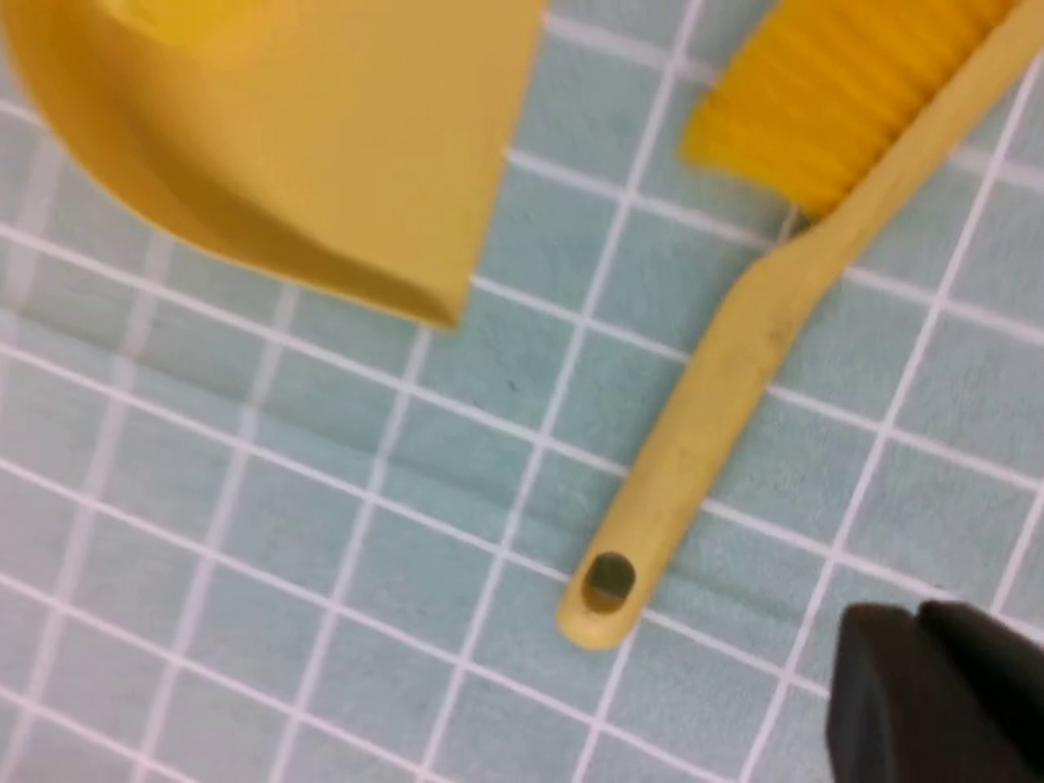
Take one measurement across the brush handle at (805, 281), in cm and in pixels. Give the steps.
Actual size ≈ 19.3 cm
Endpoints: (561, 629), (941, 90)
Apparent size = √((941 − 561)² + (629 − 90)²) = 659 px
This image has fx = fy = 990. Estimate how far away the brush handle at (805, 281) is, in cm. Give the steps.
Distance = focal length × actual size / apparent size = 990 × 19.3 / 659 = 29.0 cm
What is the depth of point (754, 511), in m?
0.312
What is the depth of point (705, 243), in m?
0.307
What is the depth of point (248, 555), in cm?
34.9
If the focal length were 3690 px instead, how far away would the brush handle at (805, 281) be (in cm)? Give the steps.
Distance = focal length × actual size / apparent size = 3690 × 19.3 / 659 = 108.1 cm
